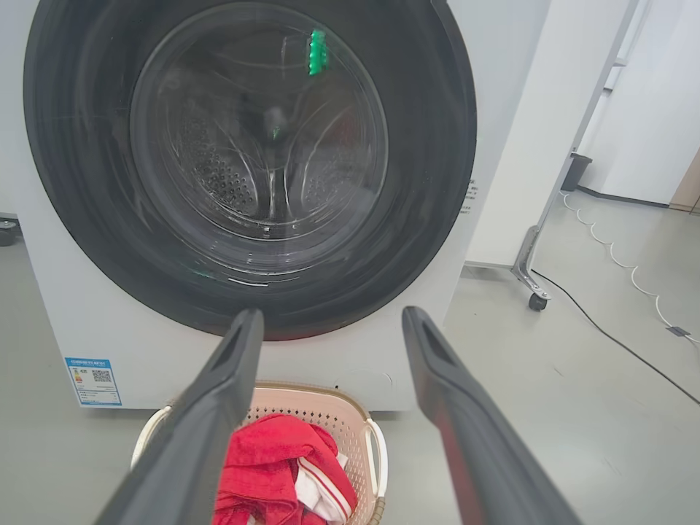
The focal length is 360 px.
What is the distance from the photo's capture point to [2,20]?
0.256 meters

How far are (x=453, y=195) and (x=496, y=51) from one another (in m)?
0.132

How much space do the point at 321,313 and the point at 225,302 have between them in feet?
0.344

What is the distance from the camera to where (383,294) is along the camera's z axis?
0.392m

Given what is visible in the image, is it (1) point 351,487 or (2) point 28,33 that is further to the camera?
(1) point 351,487

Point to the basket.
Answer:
(327, 404)

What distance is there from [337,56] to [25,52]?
0.265m

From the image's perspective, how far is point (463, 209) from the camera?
1.268 ft

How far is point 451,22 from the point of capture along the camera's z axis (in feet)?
0.915

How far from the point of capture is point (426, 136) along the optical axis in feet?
1.059

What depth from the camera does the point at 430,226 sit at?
35.9 cm

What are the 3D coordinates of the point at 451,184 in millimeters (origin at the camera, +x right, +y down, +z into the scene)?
(95, -72, 338)

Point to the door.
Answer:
(77, 183)

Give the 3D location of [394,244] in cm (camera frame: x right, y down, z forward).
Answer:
(4.6, -1.8, 37.0)

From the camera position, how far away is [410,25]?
27.8cm

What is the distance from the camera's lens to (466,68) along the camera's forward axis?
0.957 ft

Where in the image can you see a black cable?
(650, 365)

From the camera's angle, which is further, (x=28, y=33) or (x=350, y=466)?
(x=350, y=466)

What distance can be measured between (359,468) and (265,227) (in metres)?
0.299
